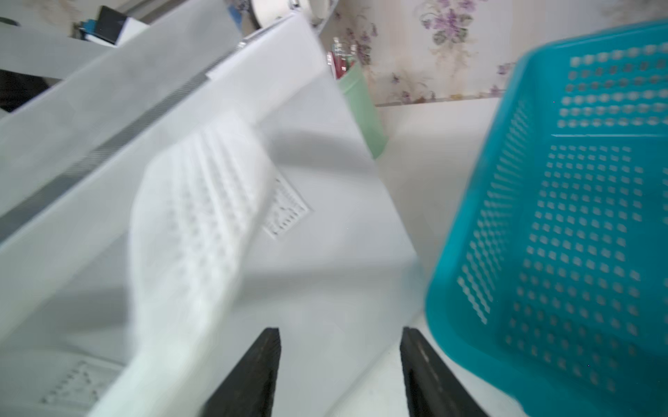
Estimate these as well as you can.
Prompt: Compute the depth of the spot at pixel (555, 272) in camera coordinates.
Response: 230 mm

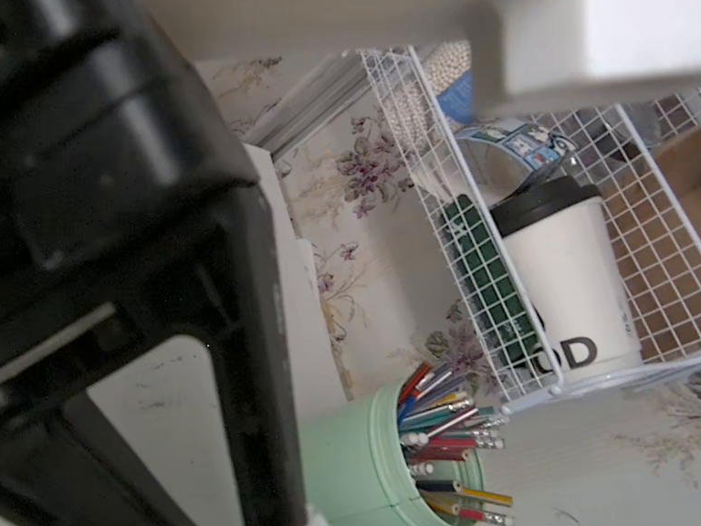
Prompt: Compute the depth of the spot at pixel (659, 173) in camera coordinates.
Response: 476 mm

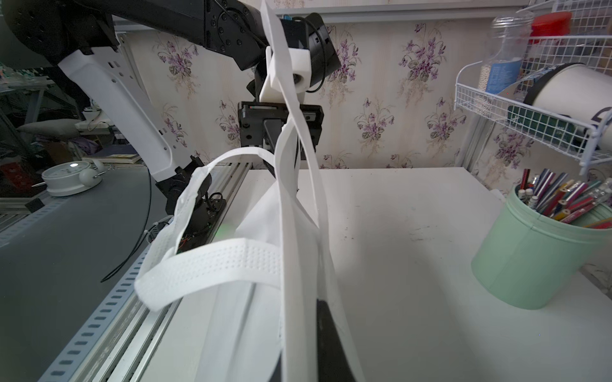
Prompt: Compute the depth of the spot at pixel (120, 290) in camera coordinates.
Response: 380 mm

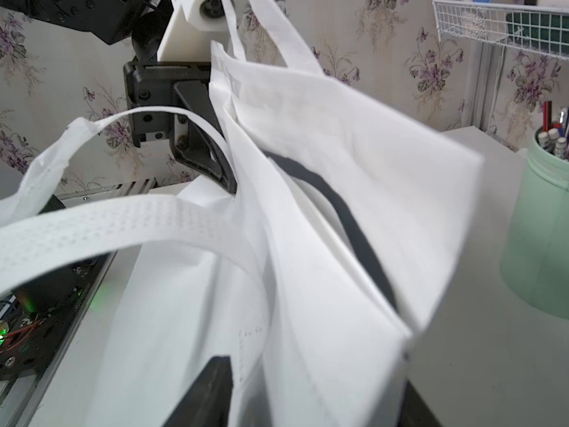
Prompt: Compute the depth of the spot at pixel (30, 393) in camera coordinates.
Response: 364 mm

